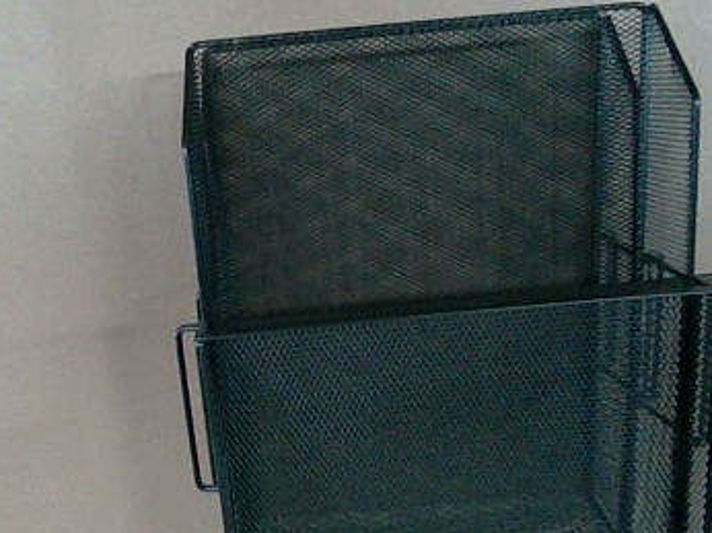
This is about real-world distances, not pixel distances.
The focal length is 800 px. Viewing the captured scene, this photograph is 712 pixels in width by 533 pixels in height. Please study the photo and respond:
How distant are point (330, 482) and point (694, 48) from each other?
36.0cm

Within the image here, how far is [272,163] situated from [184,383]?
6.46 inches

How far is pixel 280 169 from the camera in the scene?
0.50 meters

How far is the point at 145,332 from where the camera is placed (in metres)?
0.52

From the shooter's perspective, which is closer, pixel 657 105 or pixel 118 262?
pixel 657 105

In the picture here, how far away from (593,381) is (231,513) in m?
0.27

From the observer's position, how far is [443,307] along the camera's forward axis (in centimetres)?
38.0

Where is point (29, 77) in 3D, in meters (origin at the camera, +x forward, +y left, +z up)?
(0.475, 0.200, 0.116)

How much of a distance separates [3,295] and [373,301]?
24.3cm

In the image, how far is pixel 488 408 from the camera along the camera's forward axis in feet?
1.79

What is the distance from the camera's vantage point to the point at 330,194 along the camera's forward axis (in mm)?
507

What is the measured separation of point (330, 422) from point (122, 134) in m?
0.23

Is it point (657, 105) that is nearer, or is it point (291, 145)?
point (657, 105)

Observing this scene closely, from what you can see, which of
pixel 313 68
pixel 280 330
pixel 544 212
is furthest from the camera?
pixel 544 212

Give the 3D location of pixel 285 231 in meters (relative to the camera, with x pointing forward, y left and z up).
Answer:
(0.509, 0.046, 0.022)

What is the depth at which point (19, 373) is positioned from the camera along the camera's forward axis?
512 millimetres

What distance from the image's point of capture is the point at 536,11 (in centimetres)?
49.2

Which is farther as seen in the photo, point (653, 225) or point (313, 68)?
point (313, 68)

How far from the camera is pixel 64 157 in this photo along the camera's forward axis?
487 mm

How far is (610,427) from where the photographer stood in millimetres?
532

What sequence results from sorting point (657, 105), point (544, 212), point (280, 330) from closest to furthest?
point (280, 330) < point (657, 105) < point (544, 212)

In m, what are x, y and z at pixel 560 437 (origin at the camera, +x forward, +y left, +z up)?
(0.555, -0.138, -0.117)

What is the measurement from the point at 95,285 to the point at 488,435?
283mm
